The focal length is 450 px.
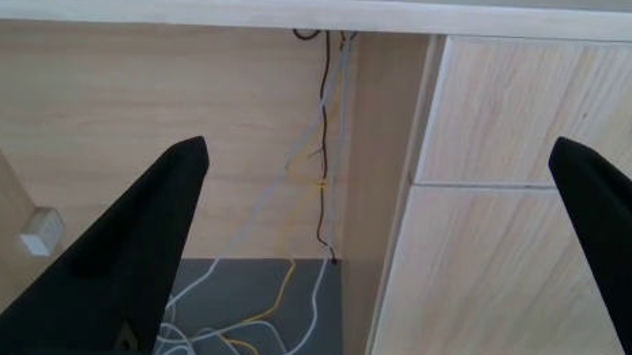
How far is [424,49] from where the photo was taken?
29.8cm

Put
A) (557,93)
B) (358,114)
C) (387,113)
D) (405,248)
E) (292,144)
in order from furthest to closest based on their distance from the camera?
1. (292,144)
2. (358,114)
3. (387,113)
4. (405,248)
5. (557,93)

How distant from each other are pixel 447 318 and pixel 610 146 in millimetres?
270

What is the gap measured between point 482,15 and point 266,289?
41.71 inches

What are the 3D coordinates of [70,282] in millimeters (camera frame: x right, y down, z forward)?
(-43, 18, 82)

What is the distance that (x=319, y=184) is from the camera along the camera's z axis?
1.061m

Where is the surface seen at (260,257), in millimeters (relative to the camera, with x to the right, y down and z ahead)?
(-150, 224, 1277)

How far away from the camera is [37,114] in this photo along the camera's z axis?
94.5 centimetres

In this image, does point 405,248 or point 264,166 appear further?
point 264,166

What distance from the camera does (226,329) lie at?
1.146 meters

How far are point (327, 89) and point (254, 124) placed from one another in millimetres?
183

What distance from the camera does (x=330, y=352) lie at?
3.614ft

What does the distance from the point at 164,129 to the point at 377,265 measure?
0.637 m

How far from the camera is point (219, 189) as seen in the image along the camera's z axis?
3.584ft

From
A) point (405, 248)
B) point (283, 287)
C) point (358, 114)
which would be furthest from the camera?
point (283, 287)

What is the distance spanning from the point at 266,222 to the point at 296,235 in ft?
0.310

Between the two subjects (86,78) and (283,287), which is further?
(283,287)

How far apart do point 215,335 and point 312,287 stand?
0.265m

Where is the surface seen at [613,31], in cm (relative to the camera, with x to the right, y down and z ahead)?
(17.2, -8.4, 24.2)

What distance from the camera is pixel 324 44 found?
81.0cm

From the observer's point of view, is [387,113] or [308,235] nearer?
[387,113]

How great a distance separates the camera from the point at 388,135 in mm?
442

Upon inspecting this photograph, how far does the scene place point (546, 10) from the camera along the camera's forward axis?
24.1 cm
